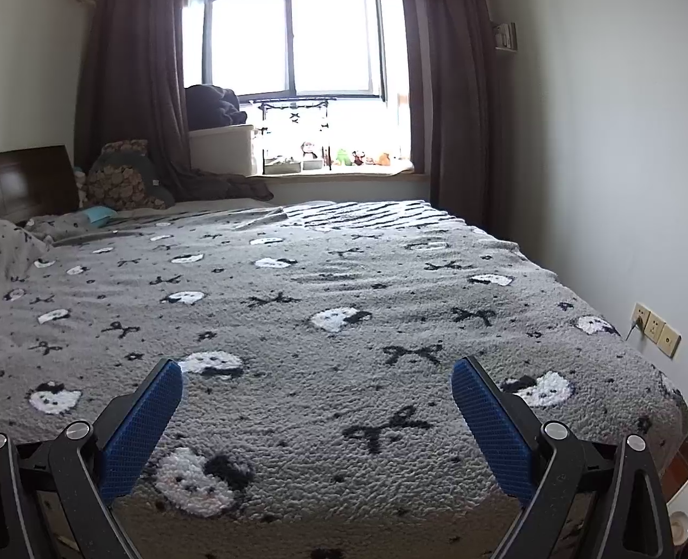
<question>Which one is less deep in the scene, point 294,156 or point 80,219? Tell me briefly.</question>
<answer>Point 80,219 is the nearer one.</answer>
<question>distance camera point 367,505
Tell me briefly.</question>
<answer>Depth: 0.23 m.</answer>
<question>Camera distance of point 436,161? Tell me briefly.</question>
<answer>It's about 1.77 m away.</answer>
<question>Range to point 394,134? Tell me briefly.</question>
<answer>Around 2.19 m.</answer>
